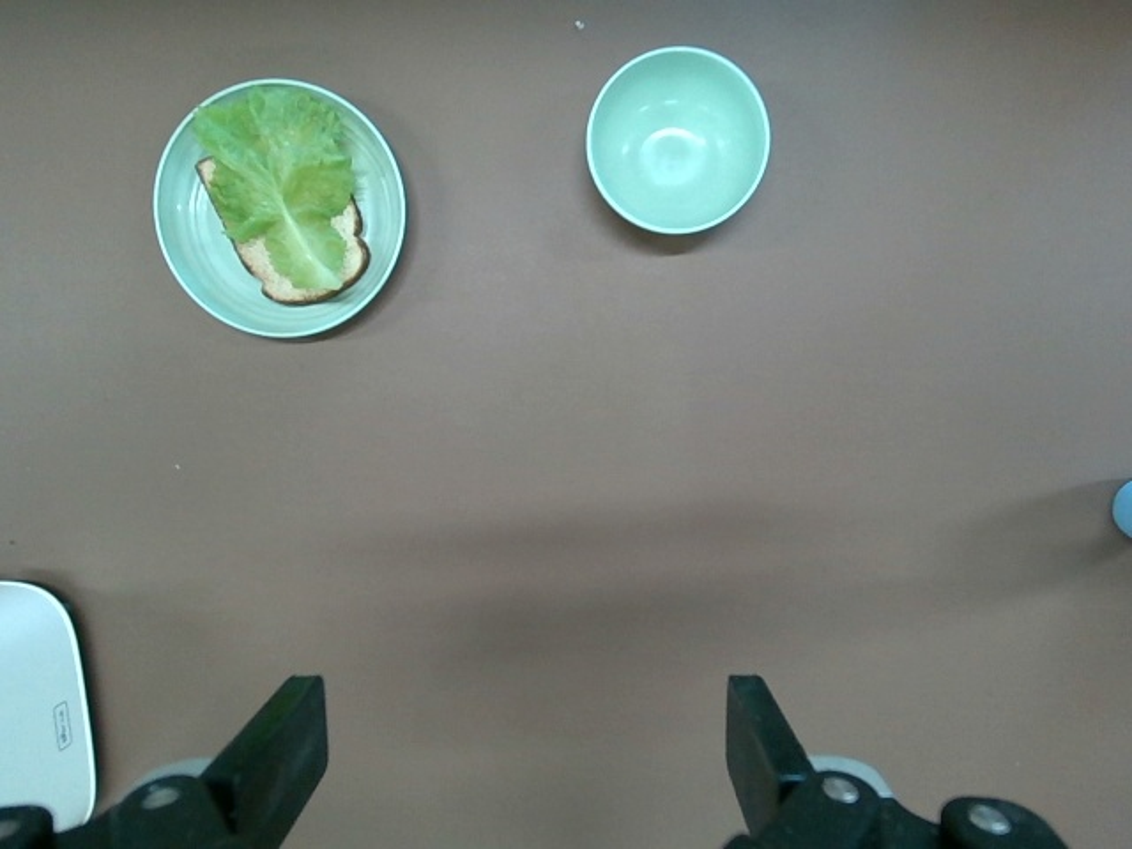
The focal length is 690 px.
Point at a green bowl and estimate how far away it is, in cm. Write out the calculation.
Pixel: (678, 133)
Endpoints: (678, 46), (678, 232)
Size in the image = 232 - 46 = 186 px
True size ~ 13.3 cm
Depth = focal length * true size / size in the image = 690 * 13.3 / 186 = 49.3 cm
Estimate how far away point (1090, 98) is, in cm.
55.0
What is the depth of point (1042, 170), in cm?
55.5
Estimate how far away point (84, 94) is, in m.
0.555
